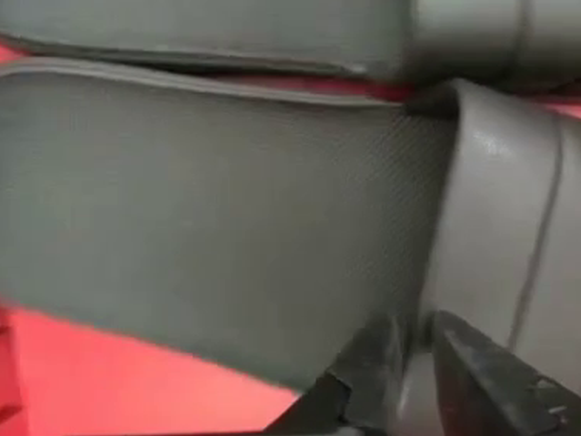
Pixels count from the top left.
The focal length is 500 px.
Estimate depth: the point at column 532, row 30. 116 millimetres
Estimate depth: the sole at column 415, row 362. 111 millimetres
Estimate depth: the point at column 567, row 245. 110 millimetres
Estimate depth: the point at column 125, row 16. 170 millimetres
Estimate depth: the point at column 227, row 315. 174 millimetres
